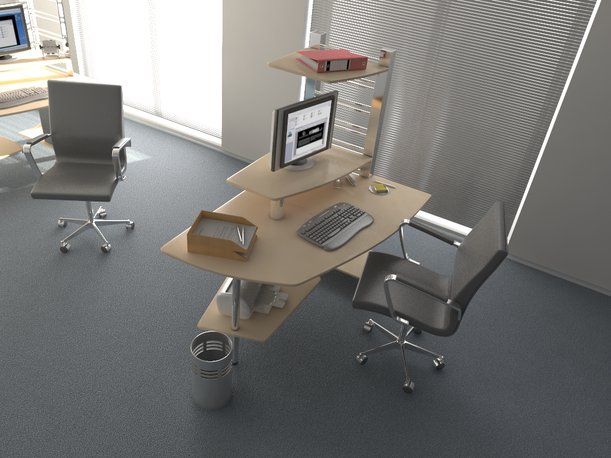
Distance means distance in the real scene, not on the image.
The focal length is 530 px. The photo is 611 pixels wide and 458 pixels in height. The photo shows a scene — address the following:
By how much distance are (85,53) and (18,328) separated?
365 cm

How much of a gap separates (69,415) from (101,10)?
4.18 meters

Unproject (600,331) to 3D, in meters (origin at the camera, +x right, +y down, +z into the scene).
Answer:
(1.99, 0.69, 3.57)

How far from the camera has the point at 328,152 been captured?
3.41 m

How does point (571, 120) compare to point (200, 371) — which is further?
point (571, 120)

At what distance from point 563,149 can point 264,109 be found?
2.48 m

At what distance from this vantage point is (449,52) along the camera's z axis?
379cm

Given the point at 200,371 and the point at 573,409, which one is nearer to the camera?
the point at 200,371

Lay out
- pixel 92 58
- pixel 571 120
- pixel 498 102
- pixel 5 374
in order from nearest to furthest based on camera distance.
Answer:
pixel 5 374, pixel 571 120, pixel 498 102, pixel 92 58

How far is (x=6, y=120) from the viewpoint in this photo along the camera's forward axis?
17.6 feet

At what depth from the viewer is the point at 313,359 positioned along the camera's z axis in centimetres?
313

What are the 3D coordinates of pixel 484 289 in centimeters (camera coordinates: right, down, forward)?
(130, 44, 383)

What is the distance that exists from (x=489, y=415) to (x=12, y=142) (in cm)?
414

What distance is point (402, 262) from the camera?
10.1 ft

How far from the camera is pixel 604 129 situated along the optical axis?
3451mm

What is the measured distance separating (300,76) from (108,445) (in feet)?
10.3

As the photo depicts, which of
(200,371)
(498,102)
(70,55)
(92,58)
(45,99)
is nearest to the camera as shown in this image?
(200,371)

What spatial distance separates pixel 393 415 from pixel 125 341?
159cm

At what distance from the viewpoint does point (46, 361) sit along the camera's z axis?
2937 millimetres

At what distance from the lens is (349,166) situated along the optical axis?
129 inches

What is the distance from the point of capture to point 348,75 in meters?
2.90

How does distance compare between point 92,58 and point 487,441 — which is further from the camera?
point 92,58

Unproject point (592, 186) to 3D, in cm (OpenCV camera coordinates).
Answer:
(198, -29, 365)
